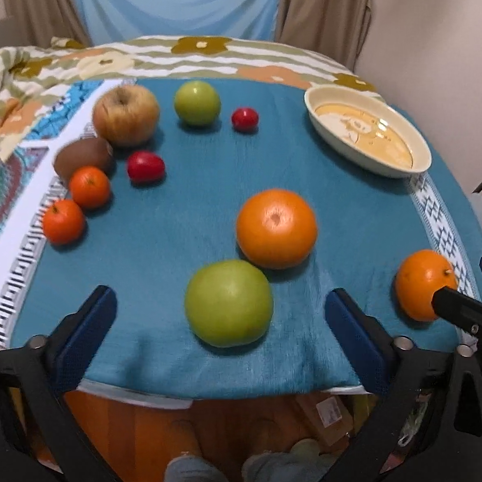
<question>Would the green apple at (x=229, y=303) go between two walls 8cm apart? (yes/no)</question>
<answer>yes</answer>
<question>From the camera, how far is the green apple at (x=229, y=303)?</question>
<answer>12.3cm</answer>
